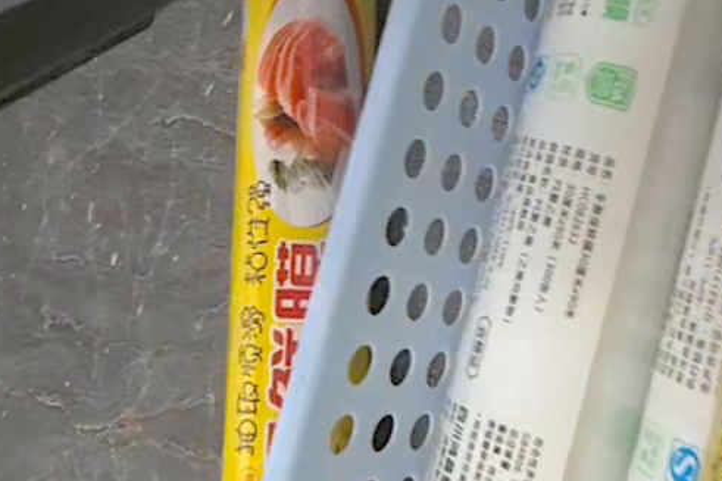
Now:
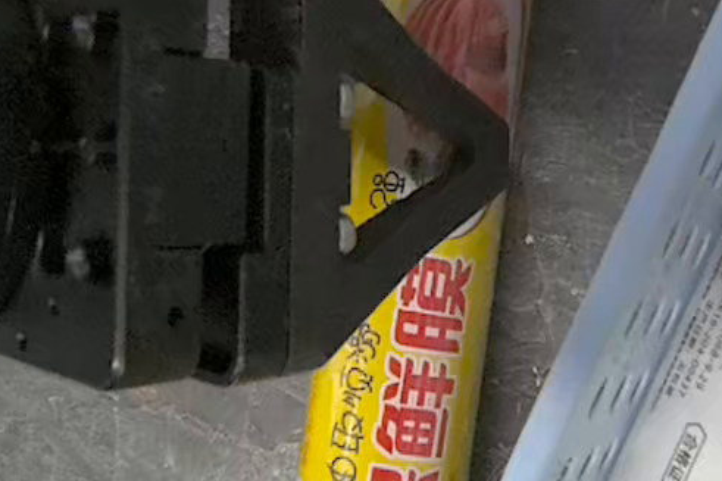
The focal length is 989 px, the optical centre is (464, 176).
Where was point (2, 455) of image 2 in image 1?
out of view
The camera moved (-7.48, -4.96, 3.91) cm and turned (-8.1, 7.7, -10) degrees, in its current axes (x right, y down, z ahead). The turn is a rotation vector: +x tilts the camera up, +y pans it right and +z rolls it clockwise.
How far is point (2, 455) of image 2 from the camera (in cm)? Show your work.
Match in image 1: out of view, so can't triangulate
Depth by eye ≈ 30.2 cm
